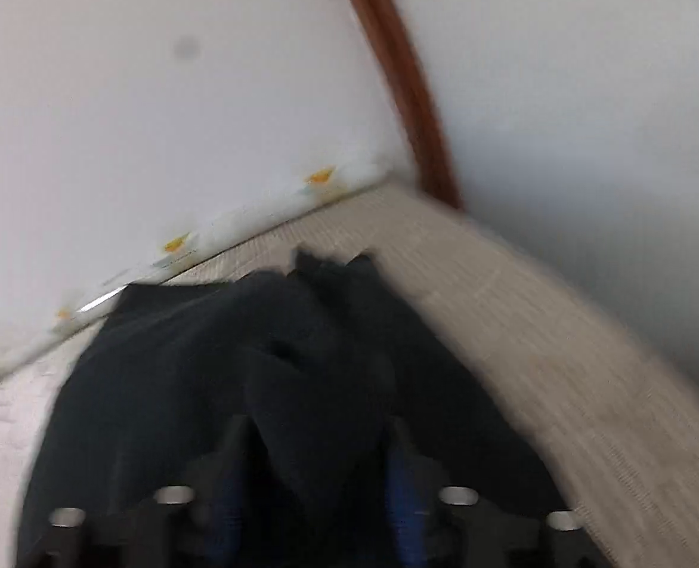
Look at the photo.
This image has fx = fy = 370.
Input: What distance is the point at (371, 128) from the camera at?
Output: Its depth is about 55.4 cm.
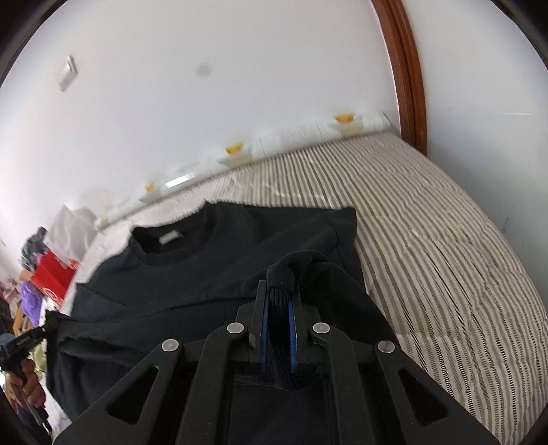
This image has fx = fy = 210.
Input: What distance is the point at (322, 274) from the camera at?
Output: Its depth is about 13.2 cm.
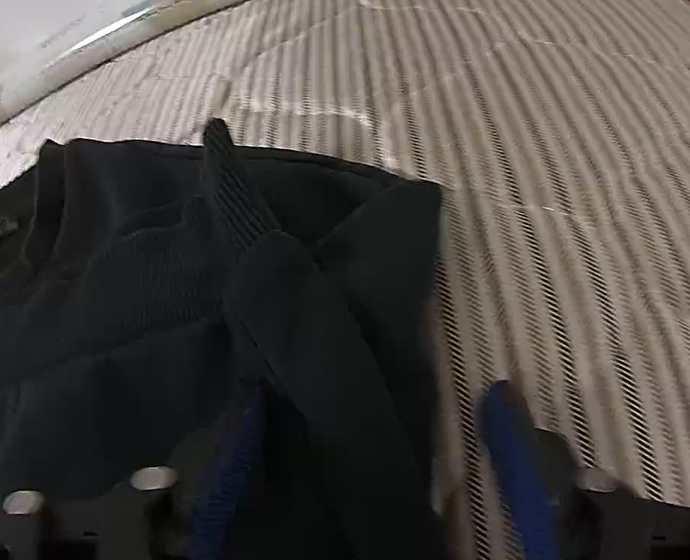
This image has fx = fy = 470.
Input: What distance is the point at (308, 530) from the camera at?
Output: Its depth is about 10.5 cm.
